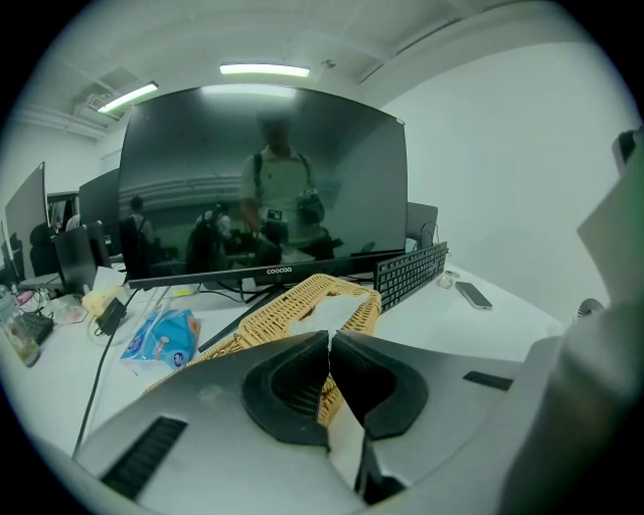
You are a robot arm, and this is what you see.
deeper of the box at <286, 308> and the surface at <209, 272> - The surface at <209, 272>
